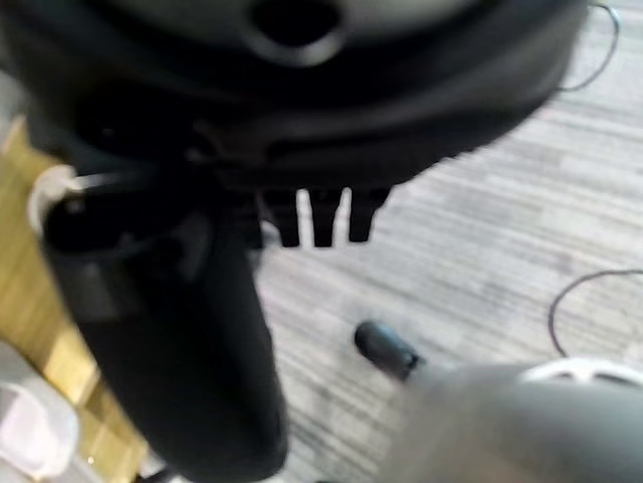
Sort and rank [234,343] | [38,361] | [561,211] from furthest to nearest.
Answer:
[561,211], [38,361], [234,343]

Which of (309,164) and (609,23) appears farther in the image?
(609,23)

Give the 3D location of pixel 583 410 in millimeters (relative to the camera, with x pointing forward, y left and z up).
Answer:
(134, -117, -71)

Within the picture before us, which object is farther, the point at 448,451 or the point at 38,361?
the point at 38,361

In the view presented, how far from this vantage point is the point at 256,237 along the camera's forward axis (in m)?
0.097

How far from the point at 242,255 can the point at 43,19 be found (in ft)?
0.188

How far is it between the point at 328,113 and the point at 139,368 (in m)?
0.072

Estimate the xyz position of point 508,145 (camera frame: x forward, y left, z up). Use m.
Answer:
(0.577, -0.355, 0.199)

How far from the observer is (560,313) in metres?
0.498

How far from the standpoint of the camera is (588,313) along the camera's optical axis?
0.488 metres

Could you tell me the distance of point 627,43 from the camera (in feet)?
1.810

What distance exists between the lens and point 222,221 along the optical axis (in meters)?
0.075

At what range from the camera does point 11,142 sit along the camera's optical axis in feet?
1.308

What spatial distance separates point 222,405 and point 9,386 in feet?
1.536

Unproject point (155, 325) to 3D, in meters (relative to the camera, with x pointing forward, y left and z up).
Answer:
(0.067, 0.037, -0.017)

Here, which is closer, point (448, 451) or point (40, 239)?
point (40, 239)

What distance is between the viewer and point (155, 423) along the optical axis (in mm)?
82

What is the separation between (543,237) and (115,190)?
0.634 metres

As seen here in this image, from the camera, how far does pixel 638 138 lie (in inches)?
20.47

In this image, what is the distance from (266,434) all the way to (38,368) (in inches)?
18.41

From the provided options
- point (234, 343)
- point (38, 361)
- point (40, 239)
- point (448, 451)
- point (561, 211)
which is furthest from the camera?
point (561, 211)

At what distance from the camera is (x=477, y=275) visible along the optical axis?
542mm

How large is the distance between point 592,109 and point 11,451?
102.9cm
